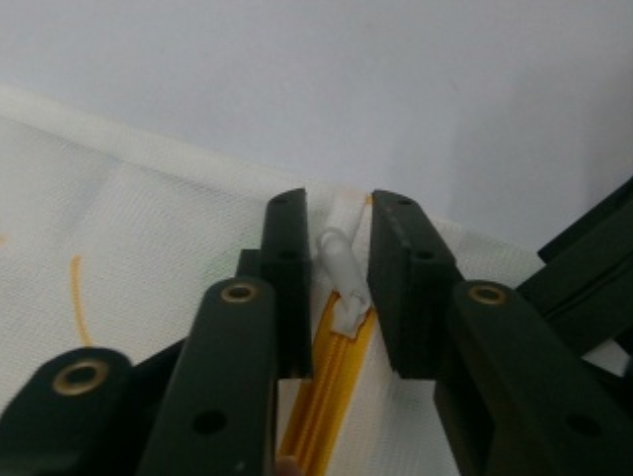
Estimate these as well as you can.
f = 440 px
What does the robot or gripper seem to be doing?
Gripping a zipper pull, likely to move the zipper
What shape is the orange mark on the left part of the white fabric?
A thin, slightly curved line
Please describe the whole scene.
A black two-jawed gripper reaches over white woven fabric, with its jaws on either side of a white zipper pull. An orange zipper runs from the pull toward the bottom of the photo. A plain pale surface lies beyond the edge of the fabric.
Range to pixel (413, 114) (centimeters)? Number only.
14
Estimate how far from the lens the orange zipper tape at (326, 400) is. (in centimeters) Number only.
10
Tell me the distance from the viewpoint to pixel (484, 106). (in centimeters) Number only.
14
